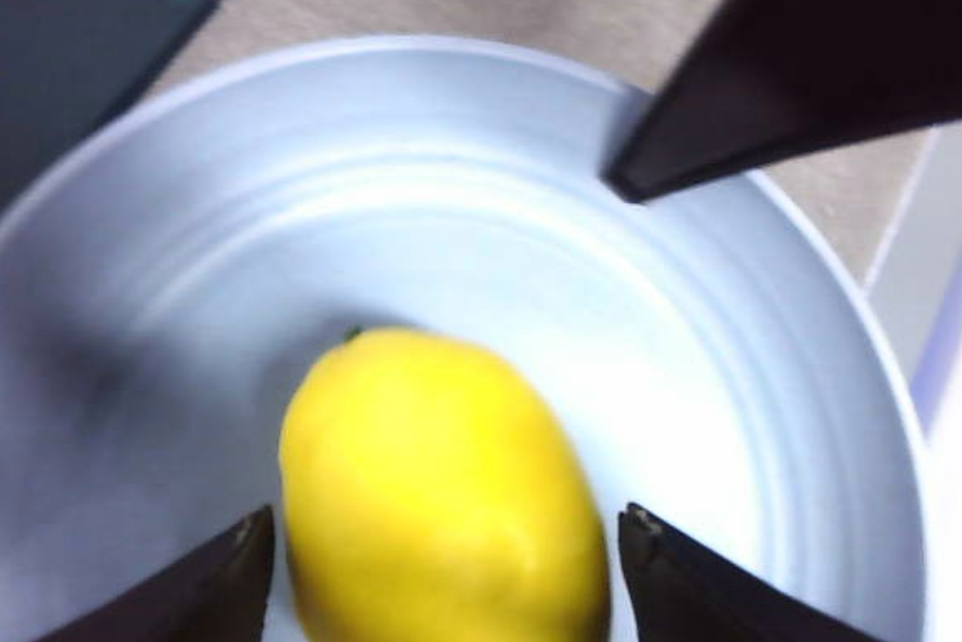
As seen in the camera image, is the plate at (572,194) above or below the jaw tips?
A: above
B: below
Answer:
A: above
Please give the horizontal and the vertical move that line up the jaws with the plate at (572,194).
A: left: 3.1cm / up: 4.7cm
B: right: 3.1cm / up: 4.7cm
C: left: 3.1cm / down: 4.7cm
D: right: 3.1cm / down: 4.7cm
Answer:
B: right: 3.1cm / up: 4.7cm
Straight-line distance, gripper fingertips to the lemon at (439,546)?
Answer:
1.2cm
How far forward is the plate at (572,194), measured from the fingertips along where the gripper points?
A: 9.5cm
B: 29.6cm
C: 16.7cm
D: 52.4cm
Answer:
A: 9.5cm
